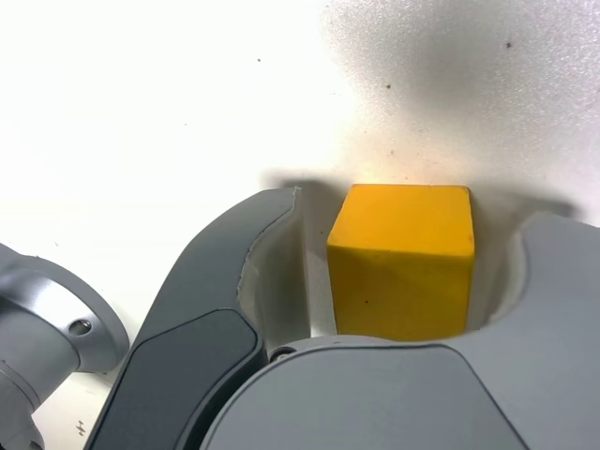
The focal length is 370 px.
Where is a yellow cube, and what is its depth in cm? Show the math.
Position in the image: (403, 272)
Edges: (329, 261), (474, 264)
Size in the image = √((474 − 329)² + (264 − 261)²) = 145 px
True size ≈ 4.0 cm
Distance from the camera = focal length × true size ÷ size in the image = 370 × 4.0 ÷ 145 = 10.2 cm
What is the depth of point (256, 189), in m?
0.154
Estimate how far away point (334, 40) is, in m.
0.113
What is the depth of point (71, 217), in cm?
20.6
